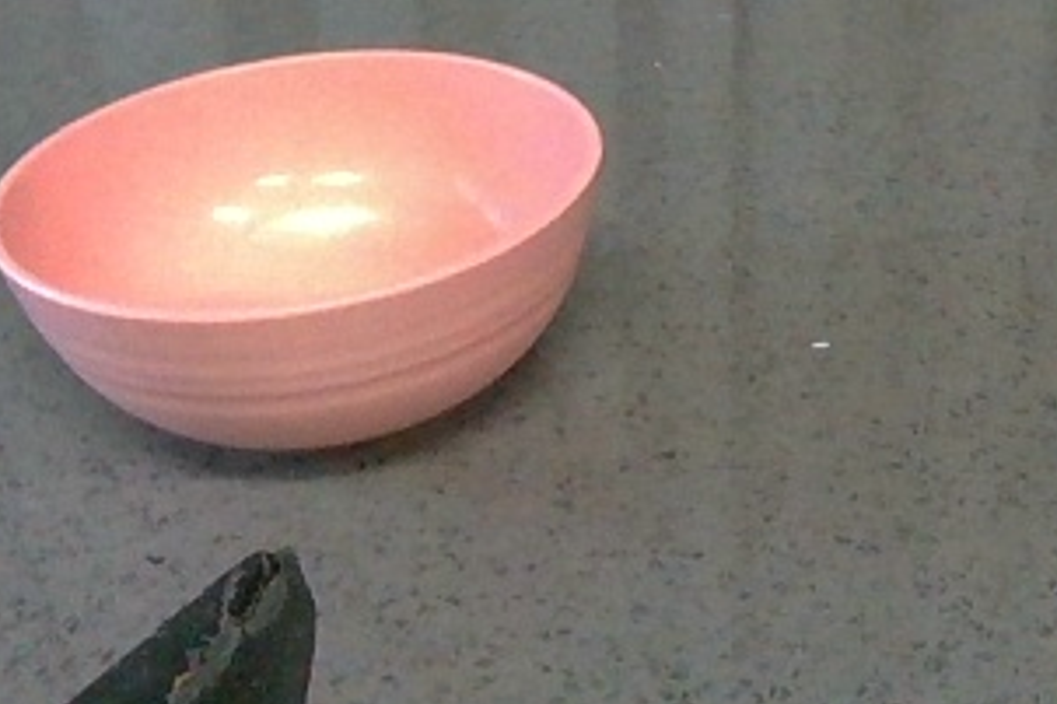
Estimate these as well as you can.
The bowl at pixel (302,253) is approximately 11.7 cm in width.
